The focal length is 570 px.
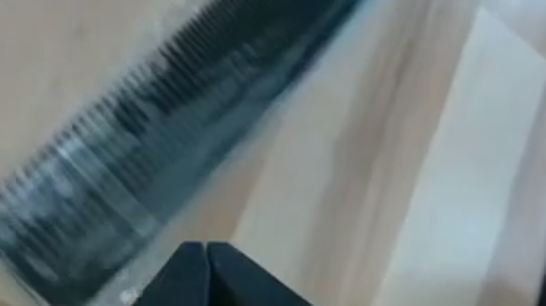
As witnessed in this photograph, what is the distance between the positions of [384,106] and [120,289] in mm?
89

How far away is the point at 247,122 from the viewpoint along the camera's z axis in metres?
0.143

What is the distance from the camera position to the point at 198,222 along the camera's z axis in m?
0.132

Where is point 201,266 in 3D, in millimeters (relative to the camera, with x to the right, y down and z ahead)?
(-12, 18, 91)

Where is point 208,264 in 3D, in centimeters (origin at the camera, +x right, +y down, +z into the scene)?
(-1.1, 1.8, 9.2)

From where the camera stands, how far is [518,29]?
20.1 centimetres

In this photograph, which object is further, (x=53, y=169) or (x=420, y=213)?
(x=420, y=213)

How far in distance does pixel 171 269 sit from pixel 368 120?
0.294 ft

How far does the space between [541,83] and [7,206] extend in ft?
0.560

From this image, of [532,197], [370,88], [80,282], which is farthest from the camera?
[532,197]

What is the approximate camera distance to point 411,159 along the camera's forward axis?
0.556 feet

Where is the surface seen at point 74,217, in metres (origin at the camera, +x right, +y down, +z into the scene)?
(-0.042, 0.014, 0.117)

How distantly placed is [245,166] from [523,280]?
3.88 inches

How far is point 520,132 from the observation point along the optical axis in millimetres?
195

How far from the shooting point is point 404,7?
17.6 centimetres

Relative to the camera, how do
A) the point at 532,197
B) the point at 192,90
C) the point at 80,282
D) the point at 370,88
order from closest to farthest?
the point at 80,282 < the point at 192,90 < the point at 370,88 < the point at 532,197

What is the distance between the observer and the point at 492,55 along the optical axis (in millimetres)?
193

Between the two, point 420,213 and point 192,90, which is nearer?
point 192,90

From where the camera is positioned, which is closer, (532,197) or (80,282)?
(80,282)

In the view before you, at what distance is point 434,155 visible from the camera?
174 millimetres

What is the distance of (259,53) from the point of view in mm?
148

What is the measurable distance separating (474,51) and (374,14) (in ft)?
0.126

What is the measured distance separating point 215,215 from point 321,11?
0.064m
